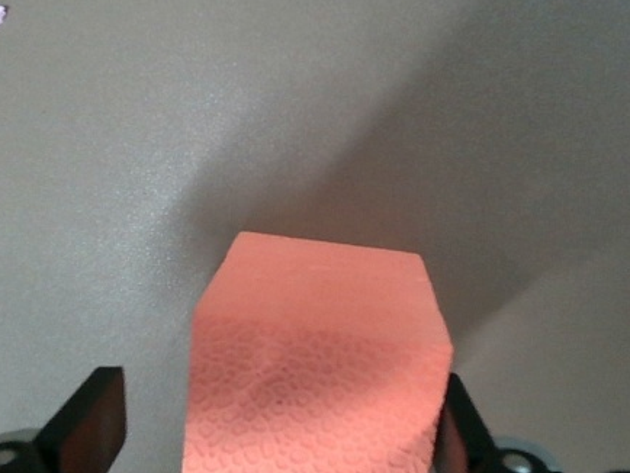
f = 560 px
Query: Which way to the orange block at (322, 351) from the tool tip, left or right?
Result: right
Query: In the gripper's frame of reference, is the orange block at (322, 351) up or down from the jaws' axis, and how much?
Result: 0.029 meters up
